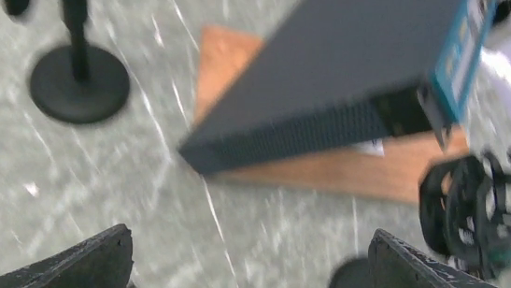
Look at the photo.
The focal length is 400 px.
Looking at this photo, what's the depth of the mic at (x=18, y=0)? No need to be exact. Answer: 28 centimeters
Tell me which way, left or right, the TCP should go for the mic at (x=18, y=0). Answer: Left
